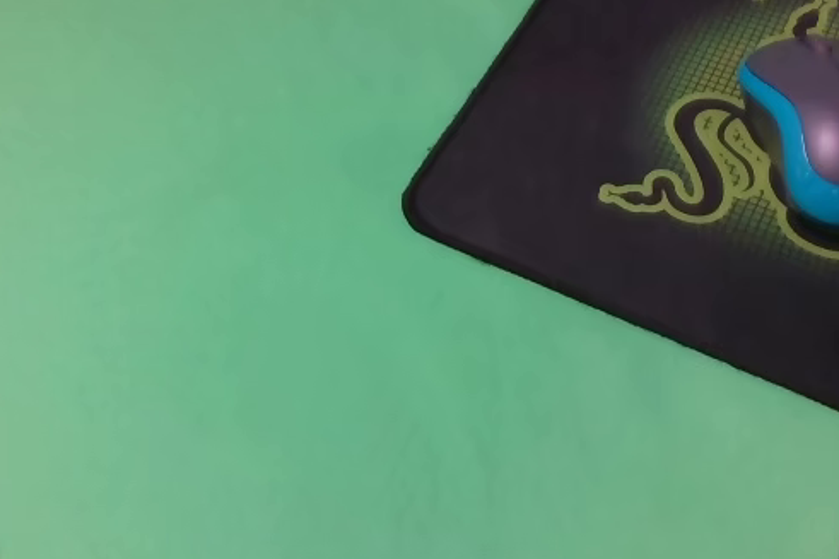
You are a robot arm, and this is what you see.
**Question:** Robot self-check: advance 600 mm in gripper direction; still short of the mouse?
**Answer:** no

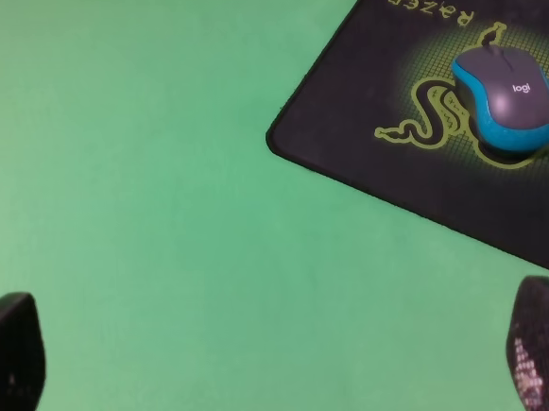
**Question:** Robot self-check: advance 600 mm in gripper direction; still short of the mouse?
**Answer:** no

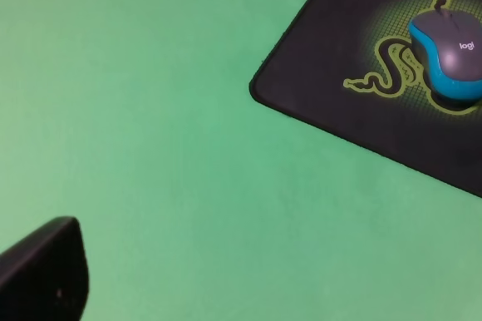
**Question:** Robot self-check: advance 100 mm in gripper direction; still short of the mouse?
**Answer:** yes

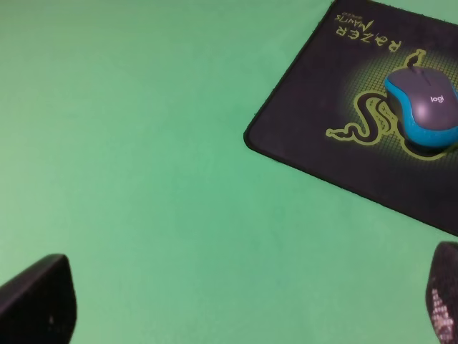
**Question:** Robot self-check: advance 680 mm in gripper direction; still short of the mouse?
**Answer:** no

